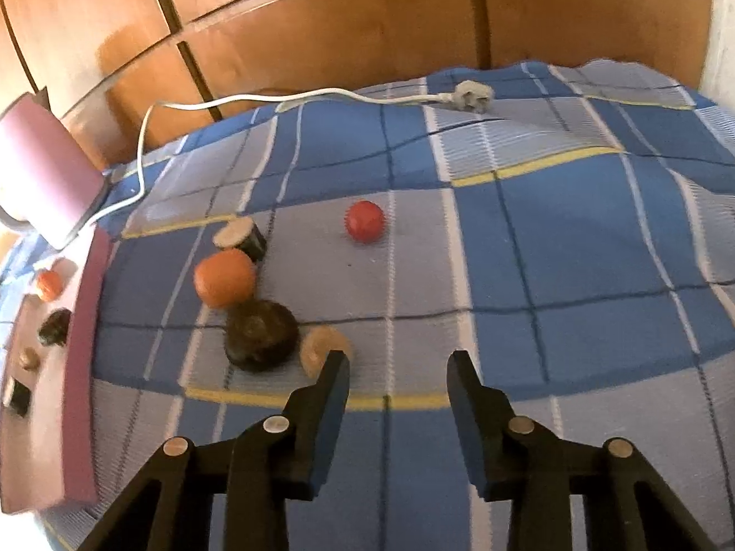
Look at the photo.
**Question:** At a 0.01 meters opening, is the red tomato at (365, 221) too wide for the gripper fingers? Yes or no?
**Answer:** Yes.

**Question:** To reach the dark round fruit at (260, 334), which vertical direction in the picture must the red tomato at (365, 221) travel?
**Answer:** Down.

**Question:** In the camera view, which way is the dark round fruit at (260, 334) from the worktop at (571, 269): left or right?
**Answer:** Left.

